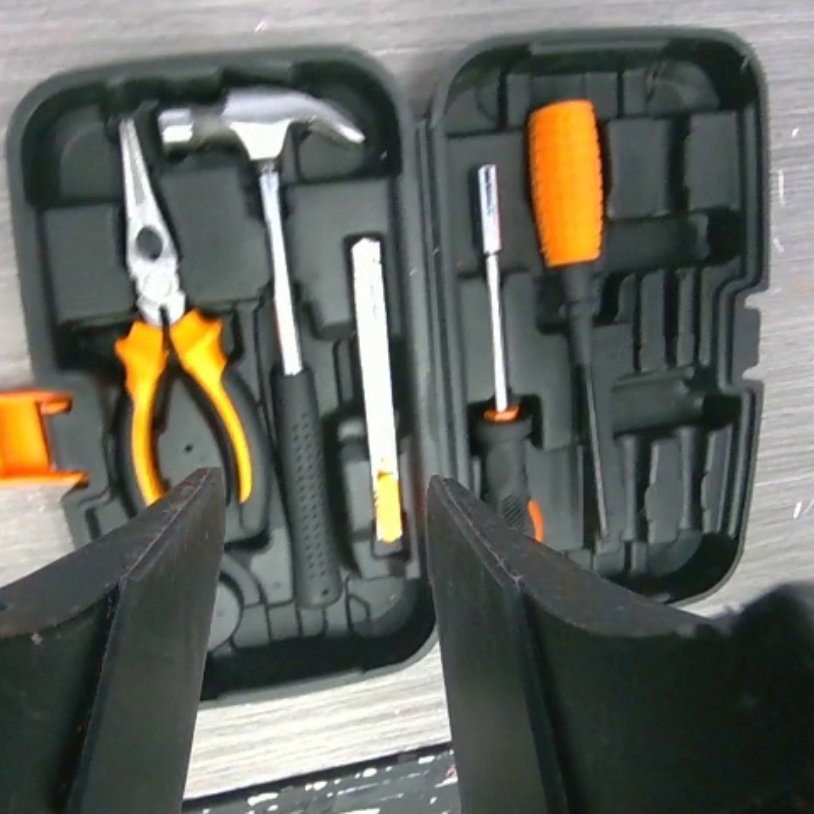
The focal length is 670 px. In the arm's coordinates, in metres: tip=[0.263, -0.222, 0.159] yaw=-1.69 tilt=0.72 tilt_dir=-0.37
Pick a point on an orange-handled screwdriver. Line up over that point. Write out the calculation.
Orange-handled screwdriver: at (563, 143)
Going straight down, the gripper lands at: (259, 394)
Offset right in the picture ≈ 0.118 m
Offset up in the picture ≈ 0.100 m
Picture right, in the arm's axes = (cos(yaw), sin(yaw)) = (cos(-1.69), sin(-1.69)) = (-0.119, -0.993)
Picture up, in the arm's axes = (-sin(yaw), cos(yaw)) = (0.993, -0.119)
Move = offset right × picture right + offset up × picture up = 0.118 × (-0.119, -0.993) + 0.100 × (0.993, -0.119) = (0.085, -0.129) m
Target = tip + move = (0.263, -0.222) + (0.085, -0.129) = (0.348, -0.351) m
Distance to move = √(0.085² + (-0.129)²) = 0.154 m
Lined up before moving (within 0.02 m)? 0.154 ≥ 0.02, so no
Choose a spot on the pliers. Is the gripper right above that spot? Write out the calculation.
Pliers: at (165, 329)
Going straight down, the gripper lands at: (259, 394)
Offset right in the picture ≈ -0.036 m
Offset up in the picture ≈ 0.027 m
Picture right, in the arm's axes = (cos(yaw), sin(yaw)) = (cos(-1.69), sin(-1.69)) = (-0.119, -0.993)
Picture up, in the arm's axes = (-sin(yaw), cos(yaw)) = (0.993, -0.119)
Move = offset right × picture right + offset up × picture up = -0.036 × (-0.119, -0.993) + 0.027 × (0.993, -0.119) = (0.031, 0.033) m
Target = tip + move = (0.263, -0.222) + (0.031, 0.033) = (0.294, -0.189) m
Distance to move = √(0.031² + 0.033²) = 0.045 m
Lined up (within 0.02 m)? 0.045 ≥ 0.02, so no
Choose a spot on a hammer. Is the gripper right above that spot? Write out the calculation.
Hammer: at (255, 117)
Going straight down, the gripper lands at: (259, 394)
Offset right in the picture ≈ -0.002 m
Offset up in the picture ≈ 0.103 m
Picture right, in the arm's axes = (cos(yaw), sin(yaw)) = (cos(-1.69), sin(-1.69)) = (-0.119, -0.993)
Picture up, in the arm's axes = (-sin(yaw), cos(yaw)) = (0.993, -0.119)
Move = offset right × picture right + offset up × picture up = -0.002 × (-0.119, -0.993) + 0.103 × (0.993, -0.119) = (0.103, -0.010) m
Target = tip + move = (0.263, -0.222) + (0.103, -0.010) = (0.366, -0.232) m
Distance to move = √(0.103² + (-0.010)²) = 0.103 m
Lined up (within 0.02 m)? 0.103 ≥ 0.02, so no
